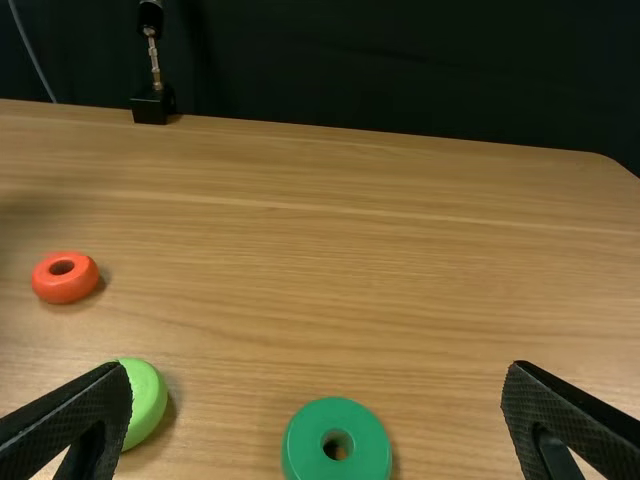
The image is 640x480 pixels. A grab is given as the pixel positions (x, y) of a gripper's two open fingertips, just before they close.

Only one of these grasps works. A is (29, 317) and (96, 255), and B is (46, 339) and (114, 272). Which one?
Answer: A

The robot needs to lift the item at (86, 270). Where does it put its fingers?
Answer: [[18, 301], [113, 268]]

